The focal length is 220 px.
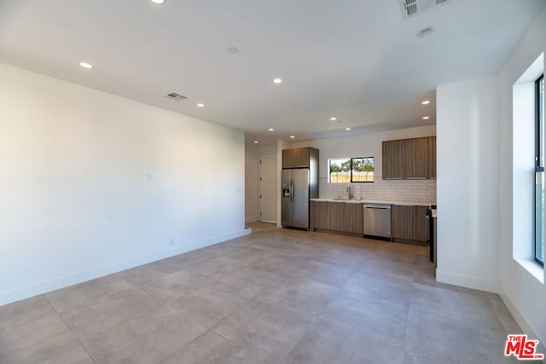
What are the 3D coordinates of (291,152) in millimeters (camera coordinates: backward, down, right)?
(-6965, -930, 571)

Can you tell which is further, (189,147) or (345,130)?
(345,130)

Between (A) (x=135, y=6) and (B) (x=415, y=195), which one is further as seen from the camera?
(B) (x=415, y=195)

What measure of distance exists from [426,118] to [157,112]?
552cm

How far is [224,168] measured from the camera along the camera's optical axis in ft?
18.1

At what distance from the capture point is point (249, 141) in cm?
760

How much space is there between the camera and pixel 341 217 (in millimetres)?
6070

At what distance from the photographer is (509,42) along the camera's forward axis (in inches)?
86.6

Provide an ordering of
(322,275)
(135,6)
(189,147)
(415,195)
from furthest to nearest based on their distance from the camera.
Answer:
(415,195) → (189,147) → (322,275) → (135,6)

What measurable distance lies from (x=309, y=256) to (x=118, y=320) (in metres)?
3.02

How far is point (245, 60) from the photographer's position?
251cm

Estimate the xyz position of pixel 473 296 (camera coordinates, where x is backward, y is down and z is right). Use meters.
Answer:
(-2.78, 1.42, 2.50)

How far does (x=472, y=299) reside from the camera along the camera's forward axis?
2693 millimetres

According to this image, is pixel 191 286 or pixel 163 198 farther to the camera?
pixel 163 198

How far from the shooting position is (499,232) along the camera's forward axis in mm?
2844

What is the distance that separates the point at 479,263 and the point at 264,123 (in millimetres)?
4409

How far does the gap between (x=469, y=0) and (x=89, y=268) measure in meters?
5.16

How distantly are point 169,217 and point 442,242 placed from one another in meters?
4.58

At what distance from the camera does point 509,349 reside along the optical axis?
73.8 inches

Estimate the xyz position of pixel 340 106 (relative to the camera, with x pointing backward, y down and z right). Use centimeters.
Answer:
(-403, -137, 122)

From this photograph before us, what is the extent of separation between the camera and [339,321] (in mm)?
2252

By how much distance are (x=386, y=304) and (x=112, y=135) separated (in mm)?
4512

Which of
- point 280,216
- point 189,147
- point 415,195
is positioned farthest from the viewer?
point 280,216
